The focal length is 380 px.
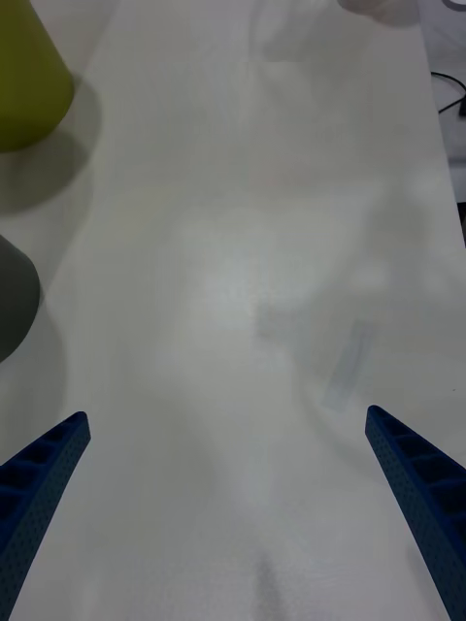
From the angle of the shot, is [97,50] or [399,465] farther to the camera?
[97,50]

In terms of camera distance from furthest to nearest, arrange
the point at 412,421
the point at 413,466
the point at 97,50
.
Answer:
the point at 97,50
the point at 412,421
the point at 413,466

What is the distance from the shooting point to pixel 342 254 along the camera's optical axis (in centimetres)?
36.6

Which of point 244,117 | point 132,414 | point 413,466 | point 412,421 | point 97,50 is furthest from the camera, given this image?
point 97,50

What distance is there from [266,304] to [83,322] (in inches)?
7.54

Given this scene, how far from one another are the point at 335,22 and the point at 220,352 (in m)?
0.427

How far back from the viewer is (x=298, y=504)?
303 mm

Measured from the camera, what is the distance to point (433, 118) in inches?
15.52

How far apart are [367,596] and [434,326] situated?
0.215 metres

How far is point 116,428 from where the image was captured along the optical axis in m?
0.355

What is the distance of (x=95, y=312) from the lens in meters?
0.398

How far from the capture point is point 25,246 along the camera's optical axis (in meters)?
0.447

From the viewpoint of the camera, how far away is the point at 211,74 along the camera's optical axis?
47.5 cm

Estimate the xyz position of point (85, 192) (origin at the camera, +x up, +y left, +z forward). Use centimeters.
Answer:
(14.3, 17.4, 45.3)

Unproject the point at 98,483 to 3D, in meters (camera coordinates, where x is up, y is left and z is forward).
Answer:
(-0.154, 0.119, 0.340)

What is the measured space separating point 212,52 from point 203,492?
0.512 m

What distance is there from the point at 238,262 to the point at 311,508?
9.05 inches

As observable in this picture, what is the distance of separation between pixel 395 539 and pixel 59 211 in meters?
0.470

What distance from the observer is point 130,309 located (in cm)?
39.2

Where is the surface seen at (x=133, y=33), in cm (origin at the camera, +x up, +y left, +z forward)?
(39.3, 13.8, 53.1)

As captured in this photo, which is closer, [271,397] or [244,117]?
[271,397]

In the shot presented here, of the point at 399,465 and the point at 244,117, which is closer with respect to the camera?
the point at 399,465

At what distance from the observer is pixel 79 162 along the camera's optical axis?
0.472 m
